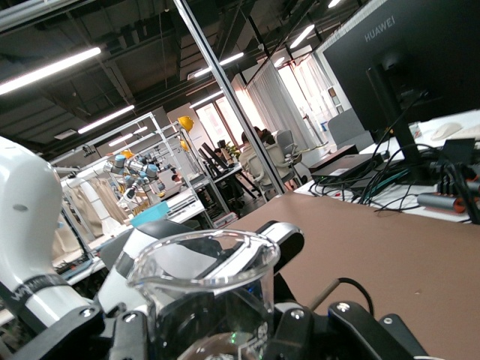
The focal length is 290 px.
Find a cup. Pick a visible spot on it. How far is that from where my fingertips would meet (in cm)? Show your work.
Where the fingertips would meet: pixel (222, 287), depth ≈ 16.4 cm
Cup: pixel (204, 281), depth ≈ 9.6 cm
Forward = object depth − fingertip depth = 9.6 − 16.4 = -6.8 cm
Right of the fingertips ≈ -0.2 cm
Down from the fingertips ≈ -2.6 cm
Total distance = √(forward² + right² + down²) = √((-6.8)² + (-0.2)² + (-2.6)²) = 7.3 cm
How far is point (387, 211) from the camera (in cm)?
69.6
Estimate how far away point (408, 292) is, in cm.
42.9
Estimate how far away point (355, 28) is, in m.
0.81
